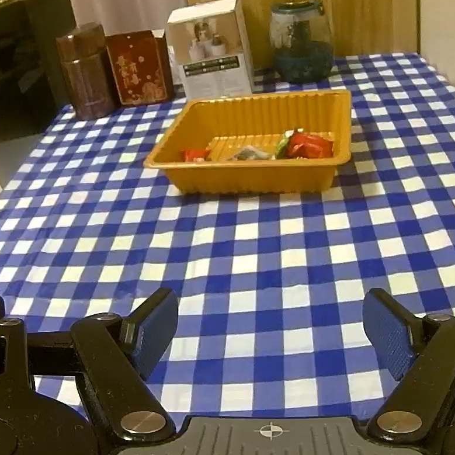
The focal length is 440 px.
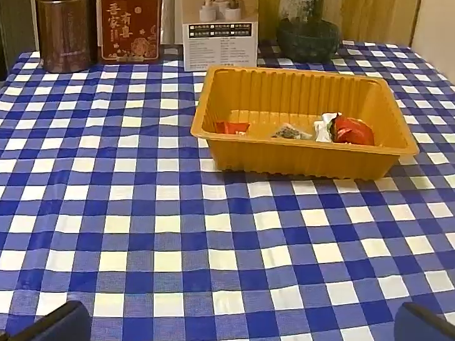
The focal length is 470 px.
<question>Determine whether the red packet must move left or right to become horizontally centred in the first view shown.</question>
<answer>Left</answer>
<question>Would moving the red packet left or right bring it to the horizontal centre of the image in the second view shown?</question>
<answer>Right</answer>
